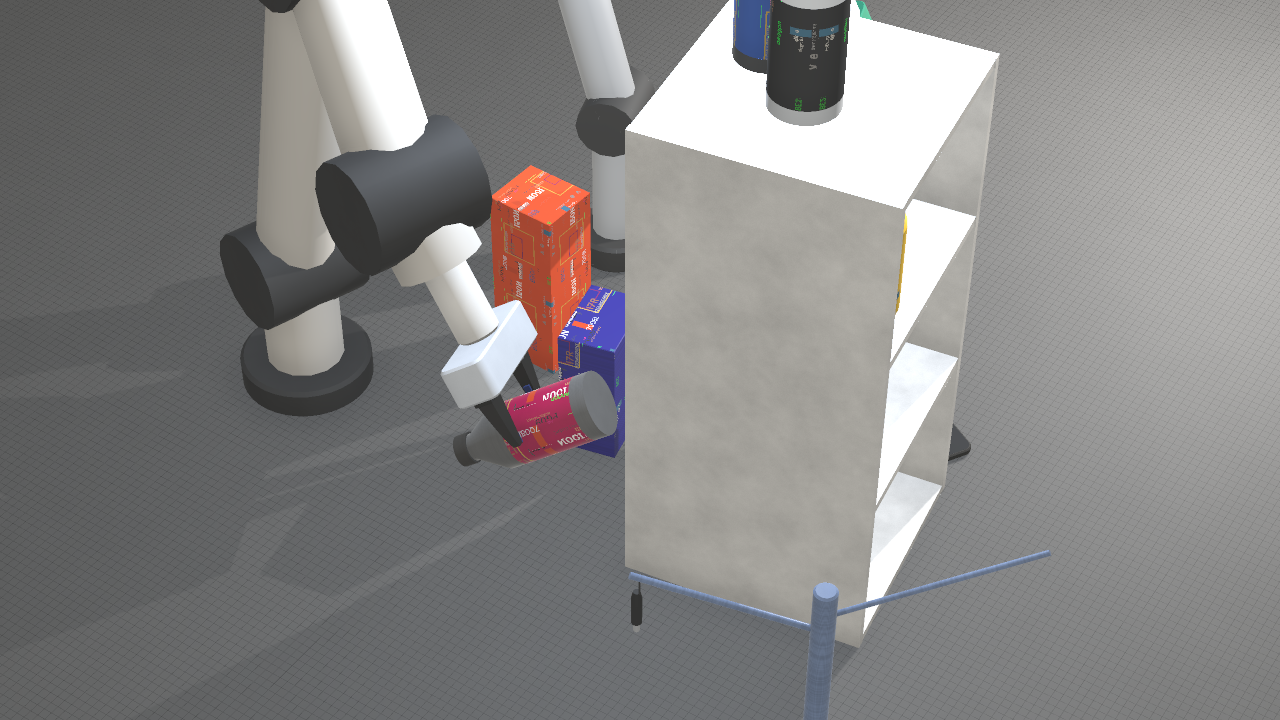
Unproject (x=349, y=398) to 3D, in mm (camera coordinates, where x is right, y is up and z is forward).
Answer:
(-308, -41, 2548)

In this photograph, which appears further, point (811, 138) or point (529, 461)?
point (529, 461)

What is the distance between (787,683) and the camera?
89.50 inches

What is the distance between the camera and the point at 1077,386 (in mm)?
2583

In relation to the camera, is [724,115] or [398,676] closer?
[724,115]

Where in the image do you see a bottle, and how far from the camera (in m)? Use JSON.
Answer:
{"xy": [544, 423], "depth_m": 2.146}

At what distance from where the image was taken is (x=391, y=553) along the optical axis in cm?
239.6

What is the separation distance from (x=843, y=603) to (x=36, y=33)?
1406mm

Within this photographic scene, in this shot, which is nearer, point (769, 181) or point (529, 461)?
point (769, 181)

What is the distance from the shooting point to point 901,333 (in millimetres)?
2100

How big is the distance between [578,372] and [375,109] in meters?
0.46

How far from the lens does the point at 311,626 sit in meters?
2.32

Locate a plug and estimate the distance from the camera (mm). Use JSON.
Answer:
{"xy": [636, 610], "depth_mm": 1989}

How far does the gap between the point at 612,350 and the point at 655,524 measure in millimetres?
190

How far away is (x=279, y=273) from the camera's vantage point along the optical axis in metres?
2.42

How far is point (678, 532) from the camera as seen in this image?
2.32 m

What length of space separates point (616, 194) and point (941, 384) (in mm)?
518

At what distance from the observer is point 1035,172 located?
112.69 inches

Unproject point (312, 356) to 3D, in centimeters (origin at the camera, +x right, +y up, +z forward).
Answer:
(-34.4, 0.4, 252.3)
